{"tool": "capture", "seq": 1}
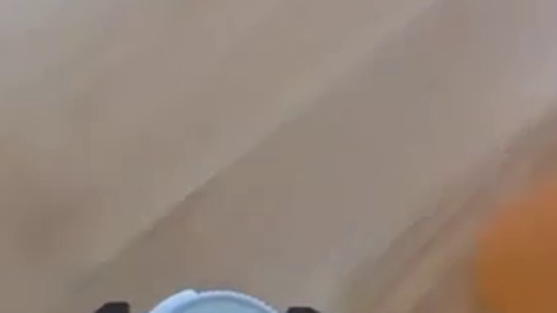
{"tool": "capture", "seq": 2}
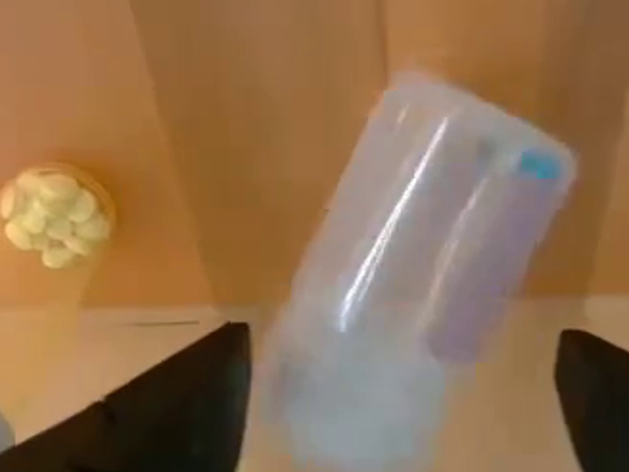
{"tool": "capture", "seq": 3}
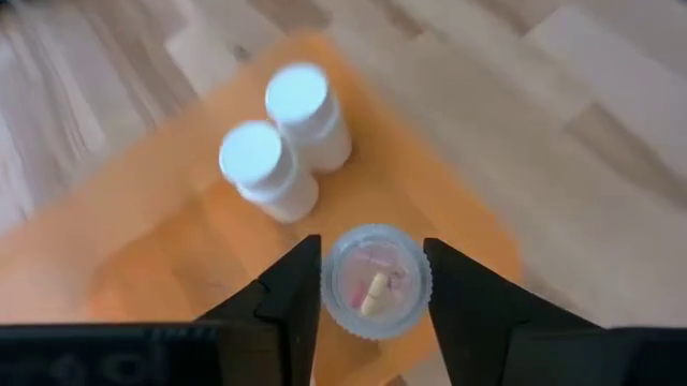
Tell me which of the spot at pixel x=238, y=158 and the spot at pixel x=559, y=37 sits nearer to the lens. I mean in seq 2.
spot at pixel x=559, y=37
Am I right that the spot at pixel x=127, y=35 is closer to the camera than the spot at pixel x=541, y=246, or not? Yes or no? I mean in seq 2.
yes
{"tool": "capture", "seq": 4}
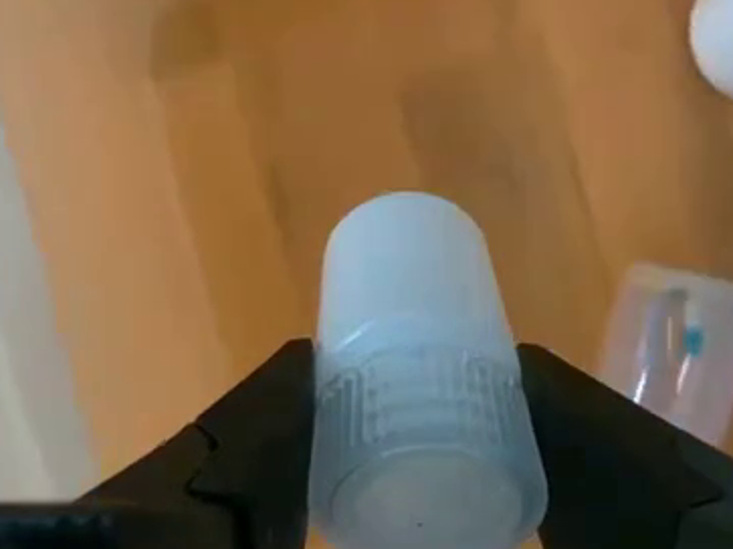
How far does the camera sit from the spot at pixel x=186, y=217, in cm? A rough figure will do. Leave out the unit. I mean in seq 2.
14
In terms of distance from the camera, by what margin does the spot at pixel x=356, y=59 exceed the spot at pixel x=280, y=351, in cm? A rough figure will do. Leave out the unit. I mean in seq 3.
23
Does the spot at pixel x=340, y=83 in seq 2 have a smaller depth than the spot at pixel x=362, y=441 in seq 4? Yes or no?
no
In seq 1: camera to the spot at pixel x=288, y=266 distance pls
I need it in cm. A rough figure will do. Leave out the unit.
18
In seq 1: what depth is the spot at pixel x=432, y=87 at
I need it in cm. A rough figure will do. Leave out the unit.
22
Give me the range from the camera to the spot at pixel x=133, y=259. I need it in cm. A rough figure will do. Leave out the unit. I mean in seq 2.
15
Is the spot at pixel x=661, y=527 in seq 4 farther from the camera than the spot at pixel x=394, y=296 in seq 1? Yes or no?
no
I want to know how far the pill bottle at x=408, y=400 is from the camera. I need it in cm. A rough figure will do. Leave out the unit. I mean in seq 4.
9
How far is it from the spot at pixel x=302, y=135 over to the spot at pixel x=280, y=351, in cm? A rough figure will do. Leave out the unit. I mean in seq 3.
15
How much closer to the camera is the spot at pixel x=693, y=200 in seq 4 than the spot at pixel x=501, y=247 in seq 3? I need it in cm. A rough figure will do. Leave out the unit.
3
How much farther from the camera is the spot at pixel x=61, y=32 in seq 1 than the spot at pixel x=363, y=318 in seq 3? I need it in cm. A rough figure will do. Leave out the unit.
10
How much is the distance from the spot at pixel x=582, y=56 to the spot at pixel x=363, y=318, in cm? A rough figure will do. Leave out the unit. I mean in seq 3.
28
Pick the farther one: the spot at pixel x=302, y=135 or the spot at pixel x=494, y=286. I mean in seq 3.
spot at pixel x=302, y=135
